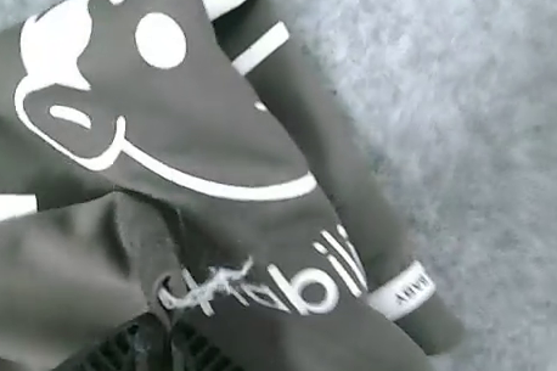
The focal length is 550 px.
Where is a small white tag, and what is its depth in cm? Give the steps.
Pixel: (411, 287)
Endpoints: (392, 280), (413, 309)
Apparent size = √((413 - 392)² + (309 - 280)²) = 36 px
Real size ≈ 1.0 cm
Depth = focal length · real size / apparent size = 550 · 1.0 / 36 = 15.3 cm
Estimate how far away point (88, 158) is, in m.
0.14
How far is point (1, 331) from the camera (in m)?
0.14
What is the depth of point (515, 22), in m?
0.16
